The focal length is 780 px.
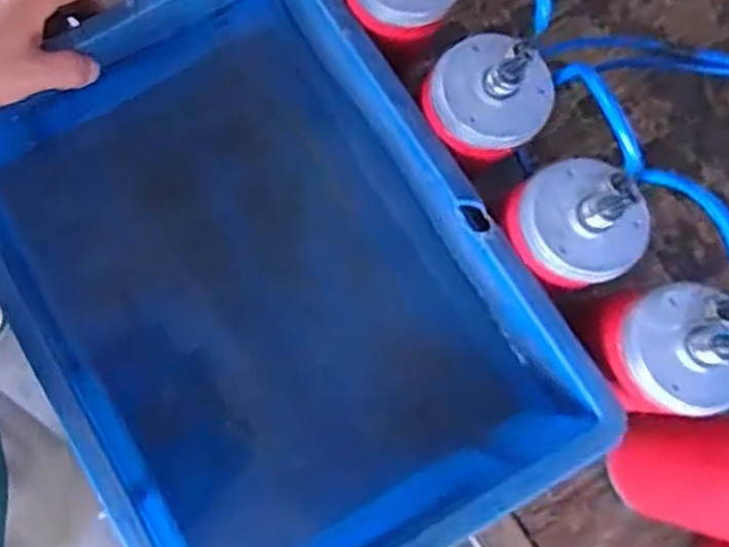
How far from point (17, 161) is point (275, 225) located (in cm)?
20.8

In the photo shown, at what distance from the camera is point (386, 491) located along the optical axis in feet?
1.99

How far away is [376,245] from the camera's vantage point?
59.9cm

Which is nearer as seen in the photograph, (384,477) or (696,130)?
(384,477)

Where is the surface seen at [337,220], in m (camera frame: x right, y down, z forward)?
(-0.023, -0.041, 0.592)

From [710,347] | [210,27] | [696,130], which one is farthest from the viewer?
[696,130]

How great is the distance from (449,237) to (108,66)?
0.27 metres

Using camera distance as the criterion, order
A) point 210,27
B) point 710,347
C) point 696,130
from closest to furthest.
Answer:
1. point 710,347
2. point 210,27
3. point 696,130

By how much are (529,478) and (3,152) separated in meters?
0.42

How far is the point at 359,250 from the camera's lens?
0.60 metres

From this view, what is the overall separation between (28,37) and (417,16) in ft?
0.83

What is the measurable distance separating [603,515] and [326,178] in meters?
0.33

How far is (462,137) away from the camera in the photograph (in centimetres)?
50.8

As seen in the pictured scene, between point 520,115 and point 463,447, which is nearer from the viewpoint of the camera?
point 520,115

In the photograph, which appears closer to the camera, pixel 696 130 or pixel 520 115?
pixel 520 115

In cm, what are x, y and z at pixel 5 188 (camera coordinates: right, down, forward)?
(-27.4, -6.4, 55.2)

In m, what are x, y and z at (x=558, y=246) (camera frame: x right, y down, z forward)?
(0.110, -0.019, 0.503)

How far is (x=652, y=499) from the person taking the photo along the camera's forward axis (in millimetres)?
622

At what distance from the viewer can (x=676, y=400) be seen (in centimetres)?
50.8

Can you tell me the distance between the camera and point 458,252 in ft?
1.77

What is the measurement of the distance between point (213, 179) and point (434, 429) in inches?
9.69

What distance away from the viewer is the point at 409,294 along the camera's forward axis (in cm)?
60.9

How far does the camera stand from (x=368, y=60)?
52.2cm
